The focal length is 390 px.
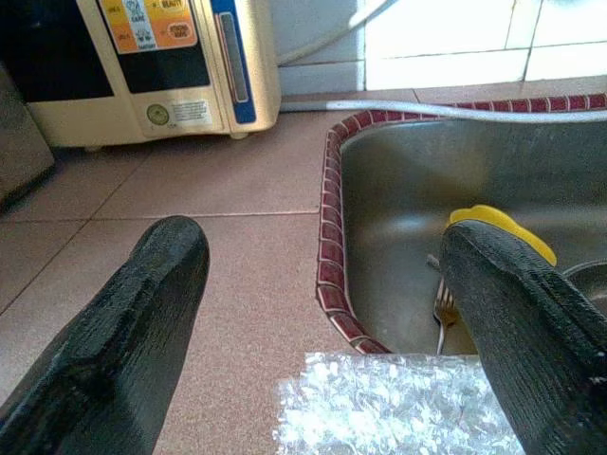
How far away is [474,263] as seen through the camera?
3.43 inches

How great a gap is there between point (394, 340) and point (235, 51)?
11.47 inches

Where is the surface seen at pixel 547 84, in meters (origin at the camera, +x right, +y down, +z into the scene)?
(0.283, -0.167, 0.446)

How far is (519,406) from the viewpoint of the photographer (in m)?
0.072

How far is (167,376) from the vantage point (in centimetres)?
7.4

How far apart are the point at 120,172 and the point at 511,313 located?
351mm

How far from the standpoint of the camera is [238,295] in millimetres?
217

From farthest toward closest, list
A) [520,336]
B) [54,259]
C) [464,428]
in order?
[54,259], [464,428], [520,336]

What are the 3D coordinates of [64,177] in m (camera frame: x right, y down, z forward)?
(-0.220, -0.045, 0.347)

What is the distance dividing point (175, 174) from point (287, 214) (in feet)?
0.407

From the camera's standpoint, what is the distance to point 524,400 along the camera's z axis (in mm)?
71

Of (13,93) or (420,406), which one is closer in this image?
(420,406)

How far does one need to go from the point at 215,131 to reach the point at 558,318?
323mm

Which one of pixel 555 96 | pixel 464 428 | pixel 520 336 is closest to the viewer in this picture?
pixel 520 336

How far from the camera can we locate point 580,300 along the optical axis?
0.067 metres

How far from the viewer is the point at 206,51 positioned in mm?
305

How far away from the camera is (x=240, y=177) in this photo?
324 millimetres

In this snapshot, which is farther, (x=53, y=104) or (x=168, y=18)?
(x=53, y=104)

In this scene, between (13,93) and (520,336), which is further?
(13,93)

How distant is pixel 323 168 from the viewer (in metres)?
0.326

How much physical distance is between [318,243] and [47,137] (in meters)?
0.282

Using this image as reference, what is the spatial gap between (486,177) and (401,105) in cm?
13.5

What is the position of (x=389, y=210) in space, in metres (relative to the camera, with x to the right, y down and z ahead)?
(0.099, -0.020, 0.459)
